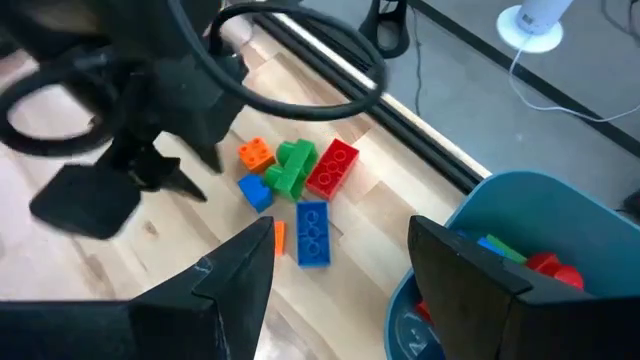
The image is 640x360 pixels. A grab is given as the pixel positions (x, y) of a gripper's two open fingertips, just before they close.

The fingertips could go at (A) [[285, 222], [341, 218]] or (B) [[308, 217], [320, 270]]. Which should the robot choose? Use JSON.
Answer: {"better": "A", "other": "finger_hits_object"}

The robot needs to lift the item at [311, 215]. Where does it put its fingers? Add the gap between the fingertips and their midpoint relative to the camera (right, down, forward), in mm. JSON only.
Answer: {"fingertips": [[288, 238], [339, 235]], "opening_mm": 54, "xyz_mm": [-5, 62, 341]}

